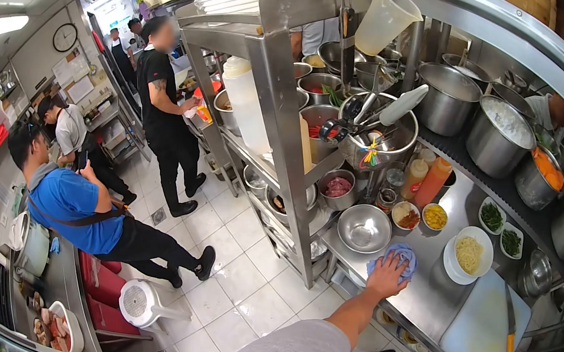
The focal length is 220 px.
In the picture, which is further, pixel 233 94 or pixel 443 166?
pixel 443 166

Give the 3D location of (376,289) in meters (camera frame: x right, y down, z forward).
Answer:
(0.269, 0.327, 0.542)

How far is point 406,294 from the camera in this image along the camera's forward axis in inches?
21.99

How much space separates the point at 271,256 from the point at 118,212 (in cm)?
109.0

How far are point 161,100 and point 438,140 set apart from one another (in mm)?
1281

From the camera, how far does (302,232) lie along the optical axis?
58.4cm

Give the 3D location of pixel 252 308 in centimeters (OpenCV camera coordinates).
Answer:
(-20.9, 91.4, 134.2)

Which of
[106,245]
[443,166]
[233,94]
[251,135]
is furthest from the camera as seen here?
[106,245]

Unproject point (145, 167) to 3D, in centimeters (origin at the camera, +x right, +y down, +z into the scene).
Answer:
(-164.4, -9.1, 234.3)

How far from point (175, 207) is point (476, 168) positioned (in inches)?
79.03

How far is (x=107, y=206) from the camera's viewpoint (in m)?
0.708

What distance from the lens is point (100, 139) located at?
6.450ft

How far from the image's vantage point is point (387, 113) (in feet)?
0.957

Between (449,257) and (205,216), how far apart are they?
1.749m

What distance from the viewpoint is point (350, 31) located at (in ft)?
0.841

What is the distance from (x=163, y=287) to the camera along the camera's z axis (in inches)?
54.50

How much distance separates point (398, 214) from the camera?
2.333 feet

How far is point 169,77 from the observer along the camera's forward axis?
1143 millimetres

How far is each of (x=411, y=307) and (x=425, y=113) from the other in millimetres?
575

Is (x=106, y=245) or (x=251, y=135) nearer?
(x=251, y=135)

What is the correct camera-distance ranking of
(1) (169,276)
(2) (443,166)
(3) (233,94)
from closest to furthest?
1. (3) (233,94)
2. (2) (443,166)
3. (1) (169,276)

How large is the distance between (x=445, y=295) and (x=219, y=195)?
71.17 inches

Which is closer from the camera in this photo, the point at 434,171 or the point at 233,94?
the point at 233,94
